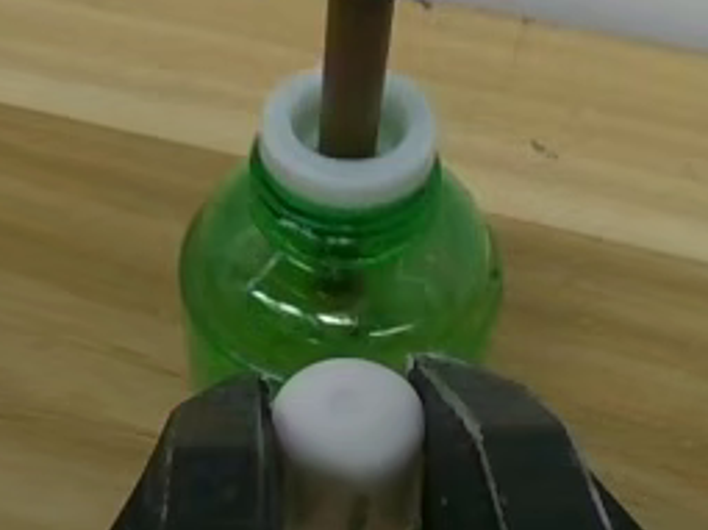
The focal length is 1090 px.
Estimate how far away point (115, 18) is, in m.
0.240
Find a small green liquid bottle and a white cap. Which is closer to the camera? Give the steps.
Small green liquid bottle: pixel (317, 256), depth ≈ 11.3 cm
White cap: pixel (348, 423), depth ≈ 8.9 cm
Depths: 8.9 < 11.3
Closer to the camera: white cap
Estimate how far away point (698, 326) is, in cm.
18.1
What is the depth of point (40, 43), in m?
0.235
